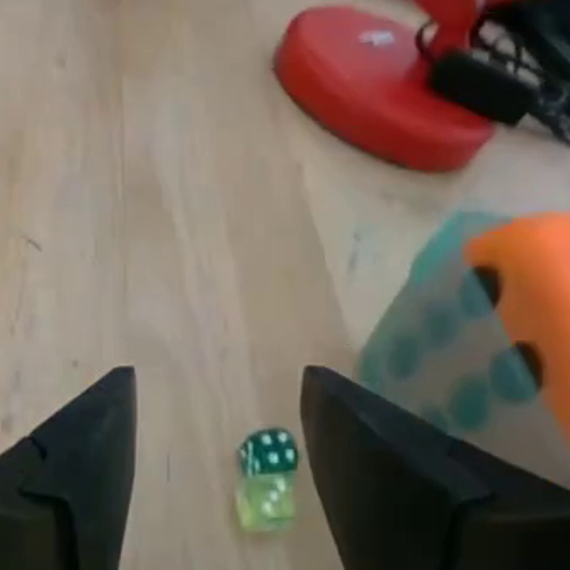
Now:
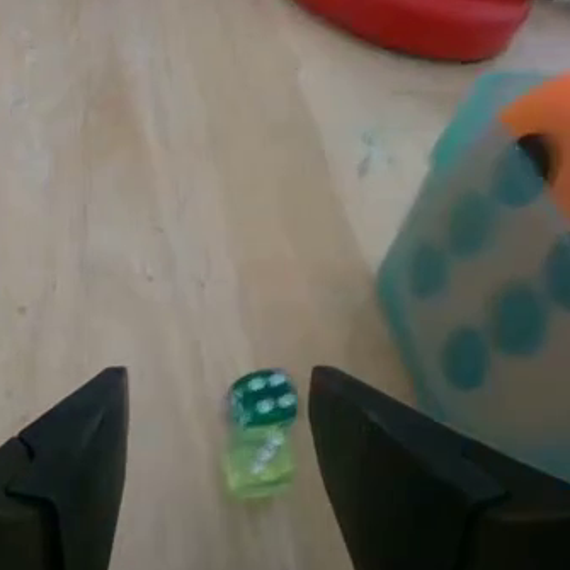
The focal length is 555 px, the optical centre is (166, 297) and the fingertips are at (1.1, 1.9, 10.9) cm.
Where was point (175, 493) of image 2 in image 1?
[196, 528]
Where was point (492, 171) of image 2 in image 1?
[455, 288]
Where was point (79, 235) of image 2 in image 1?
[120, 304]
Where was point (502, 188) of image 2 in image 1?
[462, 302]
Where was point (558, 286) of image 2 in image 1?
[499, 384]
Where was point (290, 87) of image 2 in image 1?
[293, 184]
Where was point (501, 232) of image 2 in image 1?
[459, 336]
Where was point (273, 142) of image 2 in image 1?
[279, 232]
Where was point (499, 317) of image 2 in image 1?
[457, 401]
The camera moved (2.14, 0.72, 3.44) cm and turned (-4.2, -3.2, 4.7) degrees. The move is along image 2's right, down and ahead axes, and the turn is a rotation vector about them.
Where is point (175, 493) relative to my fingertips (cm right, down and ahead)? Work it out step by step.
In image 1: (196, 528)
Lens distortion: small
Without the rotation = (196, 528) rotated by (4.2, 3.2, -4.7) degrees = (243, 478)
Parallax in x = 243 − 175 = 68 px
Pixels from centre = 243 − 166 = 77 px
Depth = (focal length × move right − pixels from centre × move ahead) ÷ parallax = (555 × 2.14 − 77 × 3.44) ÷ 68 = (1187.7 − 264.88) ÷ 68 = 922.82 ÷ 68 = 13.6 cm
Right of the camera = (x − centre x) × depth ÷ focal length = (175 − 166) × 13.6 ÷ 555 = 0.2 cm
Down from the camera = (y − centre y) × depth ÷ focal length = (493 − 297) × 13.6 ÷ 555 = 4.8 cm
Offset = (right, down, depth) − fingertips = (0.2, 4.8, 13.6) − (1.1, 1.9, 10.9) = (-0.9, 2.9, 2.7) cm
Between the fingers? no
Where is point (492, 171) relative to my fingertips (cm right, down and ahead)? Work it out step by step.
In image 1: (455, 288)
Lens distortion: small
Without the rotation = (455, 288) rotated by (4.2, 3.2, -4.7) degrees = (494, 220)
Parallax in y = 220 − 171 = 49 px
Pixels from centre = 220 − 297 = -77 px
Depth = (focal length × move down − pixels from centre × move ahead) ÷ parallax = (555 × 0.72 − (-77) × 3.44) ÷ 49 = (399.6 − (-264.88)) ÷ 49 = 664.48 ÷ 49 = 13.6 cm
Right of the camera = (x − centre x) × depth ÷ focal length = (492 − 166) × 13.6 ÷ 555 = 8.0 cm
Down from the camera = (y − centre y) × depth ÷ focal length = (171 − 297) × 13.6 ÷ 555 = -3.1 cm
Offset = (right, down, depth) − fingertips = (8.0, -3.1, 13.6) − (1.1, 1.9, 10.9) = (6.9, -5.0, 2.7) cm
Between the fingers? no
